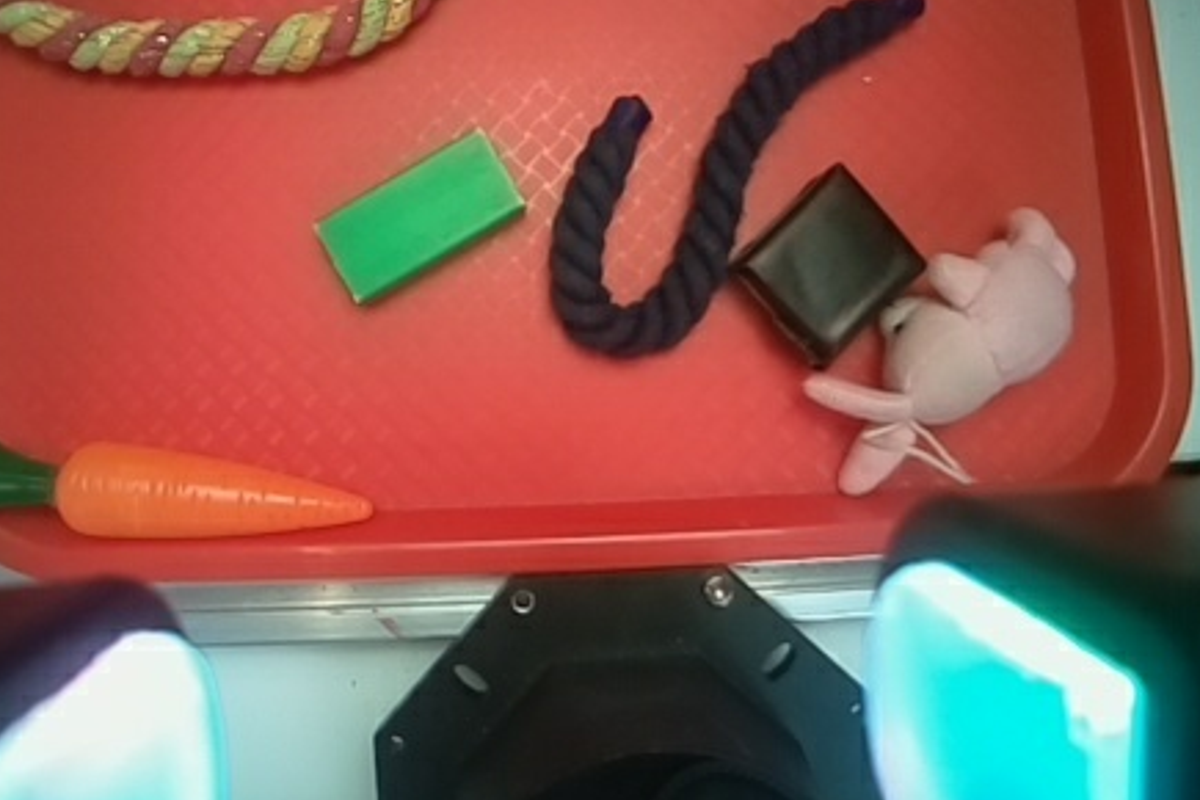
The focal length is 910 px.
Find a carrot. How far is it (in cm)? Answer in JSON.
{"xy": [169, 495], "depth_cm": 25.4}
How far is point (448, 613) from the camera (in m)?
0.270
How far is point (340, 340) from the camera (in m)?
0.278
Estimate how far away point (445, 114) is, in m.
0.284
